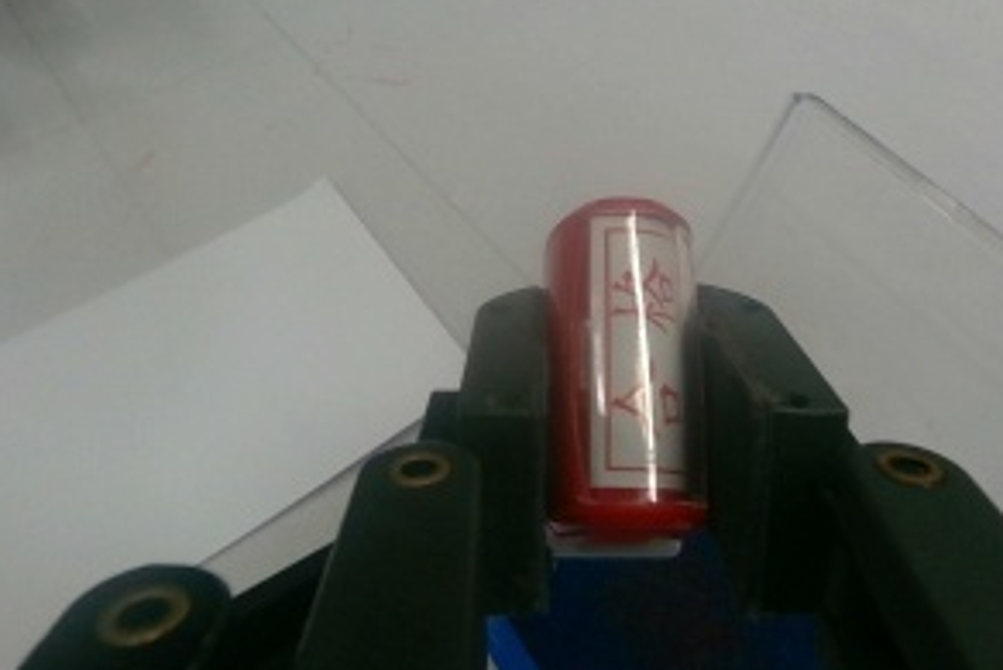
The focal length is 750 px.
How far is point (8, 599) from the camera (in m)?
0.190
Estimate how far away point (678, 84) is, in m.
0.313
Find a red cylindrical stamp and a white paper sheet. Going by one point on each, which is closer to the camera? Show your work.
Red cylindrical stamp: at (626, 469), depth ≈ 8.4 cm
White paper sheet: at (121, 438), depth ≈ 21.6 cm
Comparison: 8.4 < 21.6
Closer: red cylindrical stamp
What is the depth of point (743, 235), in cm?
26.4
